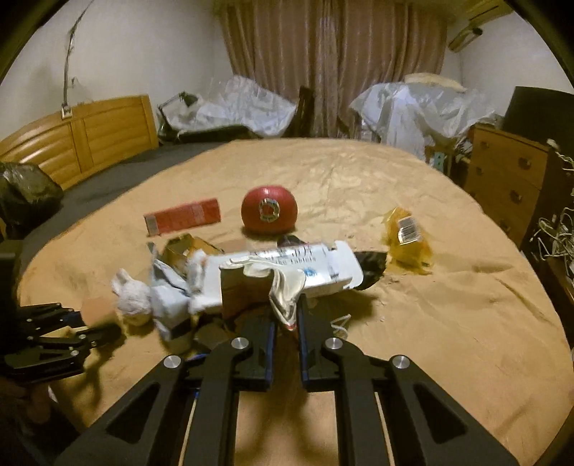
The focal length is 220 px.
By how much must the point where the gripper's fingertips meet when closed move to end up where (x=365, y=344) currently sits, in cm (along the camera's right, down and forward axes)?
(6.2, 4.5, 2.6)

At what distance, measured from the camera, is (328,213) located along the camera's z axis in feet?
1.17

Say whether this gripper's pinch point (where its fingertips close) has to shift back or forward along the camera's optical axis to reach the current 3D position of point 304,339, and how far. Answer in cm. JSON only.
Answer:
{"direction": "back", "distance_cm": 4.9}

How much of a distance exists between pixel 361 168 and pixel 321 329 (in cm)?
62.1

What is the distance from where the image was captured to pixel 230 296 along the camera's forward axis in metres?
0.11

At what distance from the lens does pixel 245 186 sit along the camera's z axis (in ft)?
1.58

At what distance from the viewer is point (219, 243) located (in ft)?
0.90

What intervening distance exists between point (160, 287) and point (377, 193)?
1.440ft

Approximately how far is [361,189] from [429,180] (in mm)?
277

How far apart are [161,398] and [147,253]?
0.28 metres

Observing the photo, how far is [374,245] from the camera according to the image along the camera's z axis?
273mm

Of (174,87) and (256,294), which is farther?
(174,87)

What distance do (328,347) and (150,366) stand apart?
6.15 inches

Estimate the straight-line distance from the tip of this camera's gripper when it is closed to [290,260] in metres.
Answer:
0.03

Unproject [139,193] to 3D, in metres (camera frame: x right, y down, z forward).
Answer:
(-0.427, -0.143, 0.517)

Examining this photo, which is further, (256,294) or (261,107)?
(261,107)

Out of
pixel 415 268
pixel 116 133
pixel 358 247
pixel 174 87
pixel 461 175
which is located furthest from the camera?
pixel 174 87

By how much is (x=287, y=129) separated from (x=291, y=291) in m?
2.02

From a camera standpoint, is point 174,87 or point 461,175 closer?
point 461,175

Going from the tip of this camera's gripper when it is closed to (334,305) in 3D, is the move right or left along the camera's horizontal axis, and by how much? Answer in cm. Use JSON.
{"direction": "right", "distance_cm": 4.1}

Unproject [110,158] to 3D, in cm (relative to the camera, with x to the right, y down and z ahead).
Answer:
(-119.3, -56.9, 104.0)

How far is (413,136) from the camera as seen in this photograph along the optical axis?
1359 mm

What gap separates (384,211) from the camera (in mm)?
361

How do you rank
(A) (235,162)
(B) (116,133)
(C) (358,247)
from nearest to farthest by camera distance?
(C) (358,247)
(A) (235,162)
(B) (116,133)

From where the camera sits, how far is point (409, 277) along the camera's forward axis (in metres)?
0.22

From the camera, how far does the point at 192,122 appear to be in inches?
59.57

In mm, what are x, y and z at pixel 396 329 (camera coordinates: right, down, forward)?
(95, 76, 164)
